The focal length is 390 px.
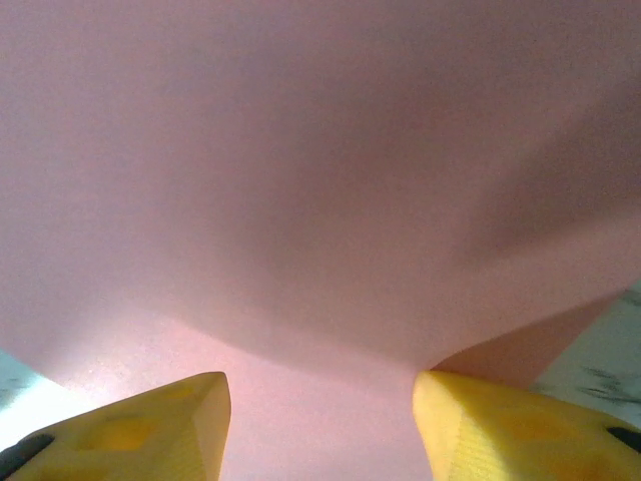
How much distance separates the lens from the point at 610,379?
0.08m

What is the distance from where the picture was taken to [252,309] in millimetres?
99

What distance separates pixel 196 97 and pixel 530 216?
7.0cm

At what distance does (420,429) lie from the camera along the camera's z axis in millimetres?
94

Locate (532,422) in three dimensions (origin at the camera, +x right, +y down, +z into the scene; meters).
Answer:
(0.037, 0.032, 0.069)

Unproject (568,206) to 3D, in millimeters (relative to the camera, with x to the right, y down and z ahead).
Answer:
(43, -6, 68)

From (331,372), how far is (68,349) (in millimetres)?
94

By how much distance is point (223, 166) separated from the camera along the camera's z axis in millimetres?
86

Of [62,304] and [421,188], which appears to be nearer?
[421,188]

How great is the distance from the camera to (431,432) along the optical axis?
91 millimetres

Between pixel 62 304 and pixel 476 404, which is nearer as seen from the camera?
pixel 476 404

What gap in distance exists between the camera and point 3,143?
0.343 ft

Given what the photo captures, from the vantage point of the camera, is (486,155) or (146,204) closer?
(486,155)

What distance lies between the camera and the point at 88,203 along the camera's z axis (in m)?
0.10

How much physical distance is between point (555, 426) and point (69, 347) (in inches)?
5.55

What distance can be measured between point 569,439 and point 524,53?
0.06 m

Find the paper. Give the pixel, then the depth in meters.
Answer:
(321,180), 0.080 meters

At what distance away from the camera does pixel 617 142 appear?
0.06 metres
